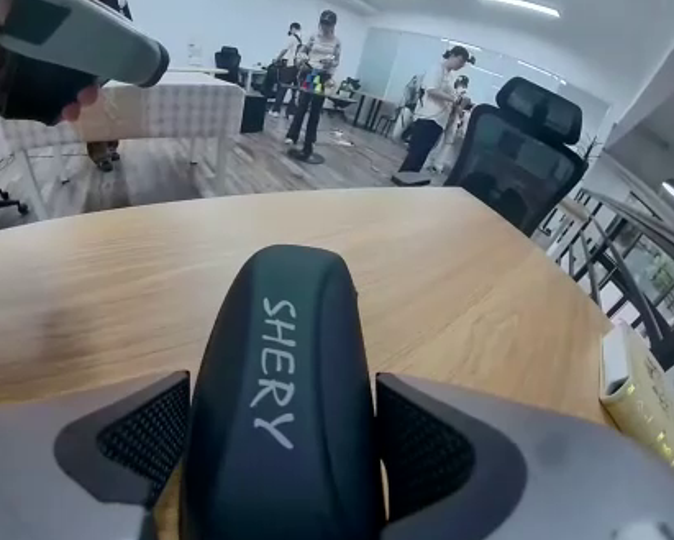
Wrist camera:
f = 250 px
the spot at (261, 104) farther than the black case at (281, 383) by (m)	2.68
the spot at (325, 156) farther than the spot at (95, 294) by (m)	2.75
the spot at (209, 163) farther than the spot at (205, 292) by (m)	1.75
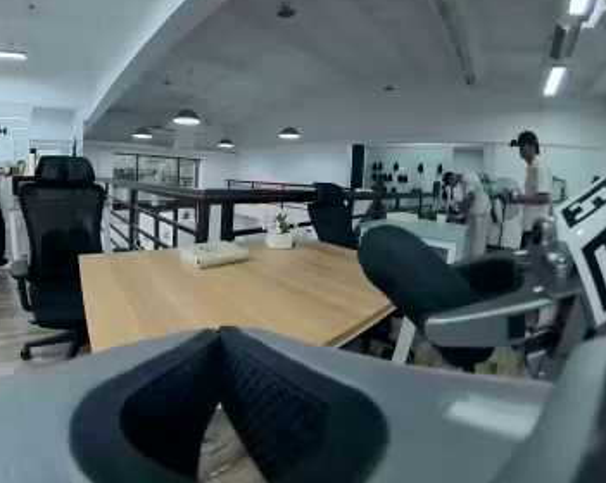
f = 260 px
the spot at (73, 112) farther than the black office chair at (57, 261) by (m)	2.29
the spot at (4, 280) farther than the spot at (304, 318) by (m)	0.80
